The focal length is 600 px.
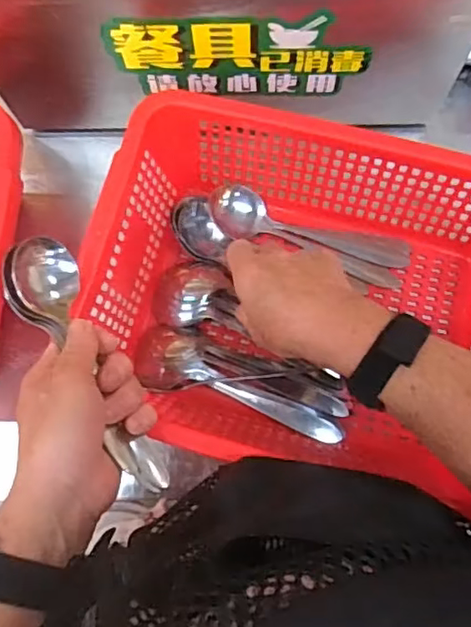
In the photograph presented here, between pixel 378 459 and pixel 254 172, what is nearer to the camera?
pixel 378 459

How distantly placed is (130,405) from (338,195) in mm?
268

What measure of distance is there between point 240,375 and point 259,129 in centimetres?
20.3

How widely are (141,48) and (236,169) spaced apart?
130 millimetres

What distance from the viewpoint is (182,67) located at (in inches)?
18.82

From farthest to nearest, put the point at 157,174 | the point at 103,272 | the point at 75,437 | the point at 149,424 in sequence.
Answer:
the point at 157,174, the point at 103,272, the point at 149,424, the point at 75,437

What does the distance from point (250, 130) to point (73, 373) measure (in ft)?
0.822

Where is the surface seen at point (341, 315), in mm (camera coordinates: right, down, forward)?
(70, 1, 398)

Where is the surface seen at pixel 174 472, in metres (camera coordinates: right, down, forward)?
(-0.051, 0.132, 0.511)

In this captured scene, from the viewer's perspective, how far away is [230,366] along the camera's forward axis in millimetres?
512

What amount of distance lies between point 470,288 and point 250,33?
0.284 m

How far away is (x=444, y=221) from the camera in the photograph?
0.518 meters

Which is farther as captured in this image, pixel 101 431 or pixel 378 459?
pixel 378 459

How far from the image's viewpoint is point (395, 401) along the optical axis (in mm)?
377

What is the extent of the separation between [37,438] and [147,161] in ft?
0.816

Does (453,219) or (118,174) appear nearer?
(118,174)

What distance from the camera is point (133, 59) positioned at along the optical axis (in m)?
0.468

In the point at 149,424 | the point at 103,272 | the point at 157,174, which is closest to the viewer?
the point at 149,424

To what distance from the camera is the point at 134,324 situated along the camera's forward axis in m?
0.526

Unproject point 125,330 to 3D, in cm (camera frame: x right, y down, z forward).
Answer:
(-9.3, 1.3, 51.5)

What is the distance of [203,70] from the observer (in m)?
0.485

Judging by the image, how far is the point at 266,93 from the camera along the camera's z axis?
0.512m

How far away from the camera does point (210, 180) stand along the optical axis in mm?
553
